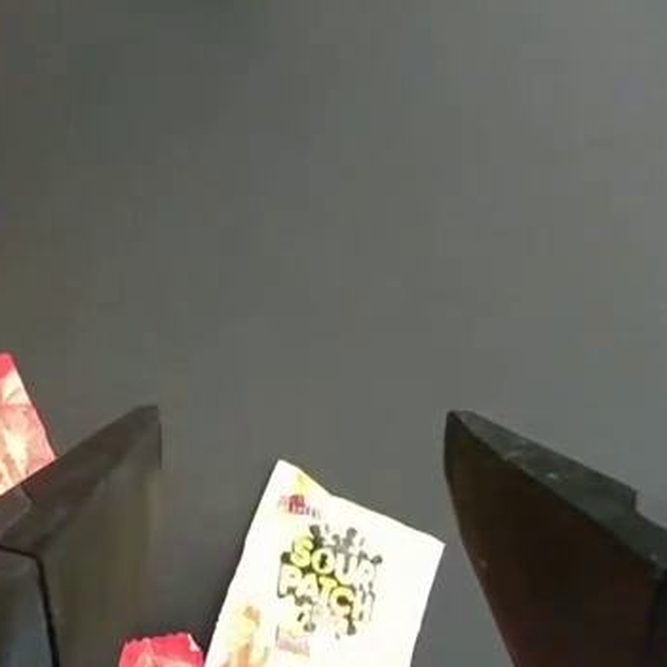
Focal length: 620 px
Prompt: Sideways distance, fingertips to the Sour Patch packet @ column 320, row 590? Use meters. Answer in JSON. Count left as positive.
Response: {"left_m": -0.014}

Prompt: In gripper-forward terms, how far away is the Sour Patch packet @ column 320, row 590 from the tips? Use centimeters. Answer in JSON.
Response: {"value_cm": 8.6}

